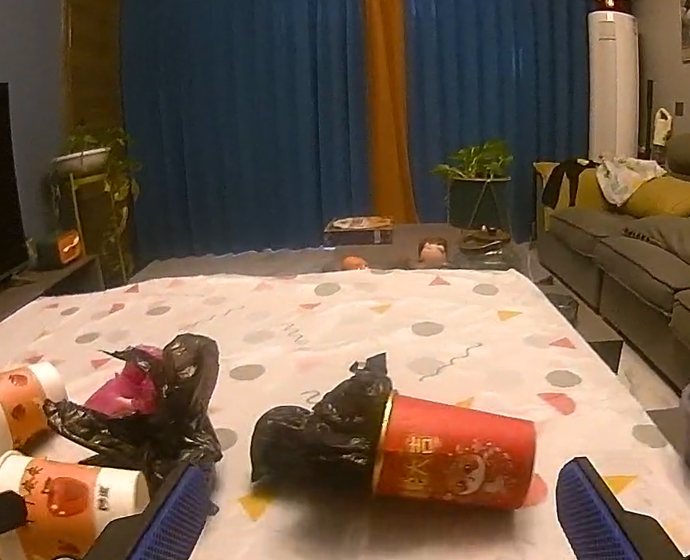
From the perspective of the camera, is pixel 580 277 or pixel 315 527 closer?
pixel 315 527

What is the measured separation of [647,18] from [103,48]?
3.690m

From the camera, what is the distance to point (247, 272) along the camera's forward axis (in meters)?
2.982

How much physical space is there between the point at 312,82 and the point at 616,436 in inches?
124.90

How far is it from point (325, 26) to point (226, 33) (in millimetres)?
662

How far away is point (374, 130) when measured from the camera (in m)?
3.170

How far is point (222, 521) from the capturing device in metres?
0.256

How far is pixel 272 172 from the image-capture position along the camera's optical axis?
3.273 m

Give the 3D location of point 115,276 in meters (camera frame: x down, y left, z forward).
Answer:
(-0.043, 1.202, 2.406)

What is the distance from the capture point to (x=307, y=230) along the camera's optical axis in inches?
132.64

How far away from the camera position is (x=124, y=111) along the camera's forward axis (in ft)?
10.390

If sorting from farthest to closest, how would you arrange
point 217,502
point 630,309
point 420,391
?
point 630,309 > point 420,391 > point 217,502

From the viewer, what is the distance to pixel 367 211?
10.901 feet

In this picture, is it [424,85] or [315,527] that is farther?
[424,85]

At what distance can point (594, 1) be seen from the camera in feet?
9.156

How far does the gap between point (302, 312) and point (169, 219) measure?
3095 mm

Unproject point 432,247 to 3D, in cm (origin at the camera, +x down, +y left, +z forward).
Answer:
(-10.0, -26.0, 146.1)

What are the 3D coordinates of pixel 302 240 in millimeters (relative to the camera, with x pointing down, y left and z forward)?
(-270, 290, 3389)

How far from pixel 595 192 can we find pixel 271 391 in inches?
102.51

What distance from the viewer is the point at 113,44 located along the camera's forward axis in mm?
2952

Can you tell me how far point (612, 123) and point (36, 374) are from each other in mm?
3366

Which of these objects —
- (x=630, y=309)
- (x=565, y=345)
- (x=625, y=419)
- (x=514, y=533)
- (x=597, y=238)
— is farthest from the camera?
(x=597, y=238)

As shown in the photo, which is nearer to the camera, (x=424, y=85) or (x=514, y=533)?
(x=514, y=533)
